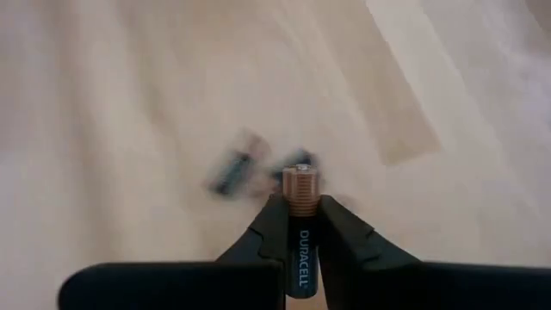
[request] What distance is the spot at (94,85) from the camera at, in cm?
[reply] 19.2
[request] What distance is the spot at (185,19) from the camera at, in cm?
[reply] 21.0
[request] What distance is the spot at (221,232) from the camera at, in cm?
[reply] 17.7
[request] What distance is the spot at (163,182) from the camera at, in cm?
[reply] 18.1
